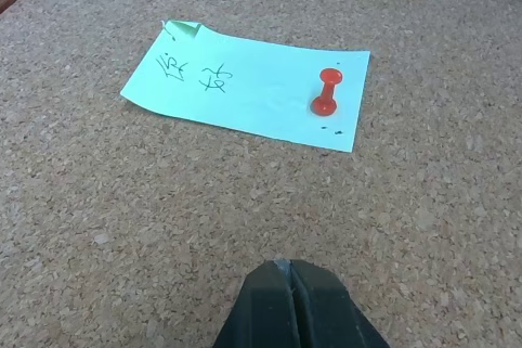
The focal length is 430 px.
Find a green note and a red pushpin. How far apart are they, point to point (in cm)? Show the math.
Green note: at (247, 82), depth ≈ 14.9 cm
Red pushpin: at (325, 89), depth ≈ 13.2 cm
Offset across the image ≈ 2.5 cm
Depth offset = 14.9 − 13.2 = 1.7 cm
Total distance = √(offset across the image² + depth offset²) = √(2.5² + 1.7²) = 3.0 cm
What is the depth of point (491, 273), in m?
0.107
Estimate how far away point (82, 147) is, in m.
0.131
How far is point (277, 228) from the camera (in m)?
0.115
